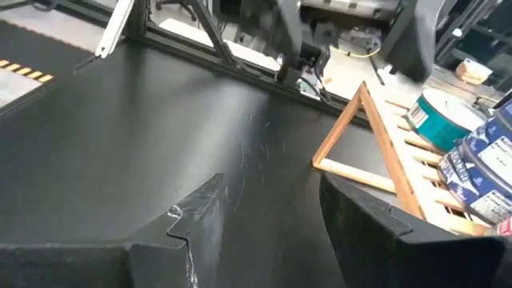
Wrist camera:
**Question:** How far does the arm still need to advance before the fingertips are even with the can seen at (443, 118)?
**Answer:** 15.6 centimetres

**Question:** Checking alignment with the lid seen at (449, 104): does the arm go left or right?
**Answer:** right

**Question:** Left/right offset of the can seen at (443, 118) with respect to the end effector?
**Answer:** right: 18.0 centimetres

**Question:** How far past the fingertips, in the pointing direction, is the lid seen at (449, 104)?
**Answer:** 19.8 centimetres

